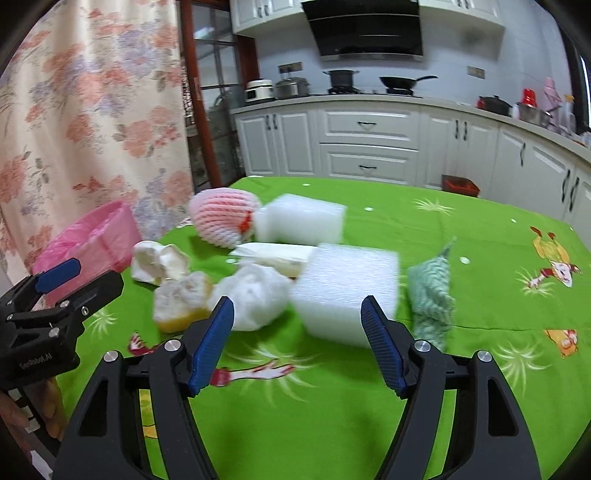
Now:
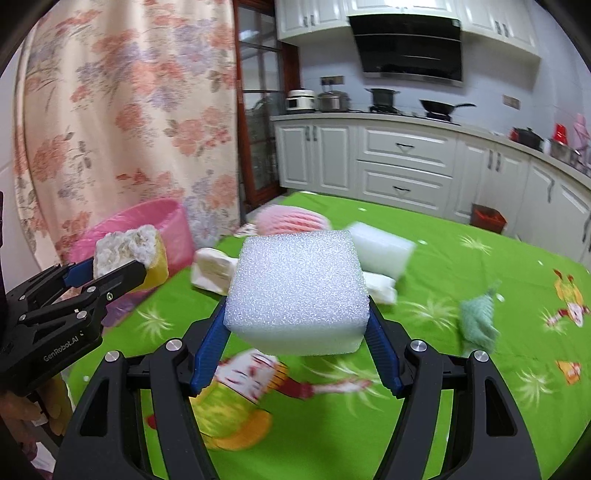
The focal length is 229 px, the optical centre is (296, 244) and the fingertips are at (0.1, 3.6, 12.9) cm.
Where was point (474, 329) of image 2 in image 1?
[423, 299]
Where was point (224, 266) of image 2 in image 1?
[152, 254]
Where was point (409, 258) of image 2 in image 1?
[343, 224]
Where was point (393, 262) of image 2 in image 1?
[323, 230]
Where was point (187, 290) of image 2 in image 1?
[129, 285]
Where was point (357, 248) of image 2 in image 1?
[279, 219]
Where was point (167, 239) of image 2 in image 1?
[109, 238]
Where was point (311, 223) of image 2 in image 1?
[235, 201]
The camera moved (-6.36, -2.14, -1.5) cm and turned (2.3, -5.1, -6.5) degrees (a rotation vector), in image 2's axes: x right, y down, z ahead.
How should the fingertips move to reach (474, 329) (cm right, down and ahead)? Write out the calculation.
Match in image 1: (423, 299)
Lens distortion: too large to triangulate
Depth ≈ 15.4 cm
Right of the camera ≈ 16.5 cm
Down from the camera ≈ 8.0 cm
Offset = (right, down, depth) - fingertips = (16.5, 8.0, 15.4) - (0.1, 3.6, 12.9) = (16.4, 4.4, 2.5) cm
Would the fingertips close on that exact spot? no
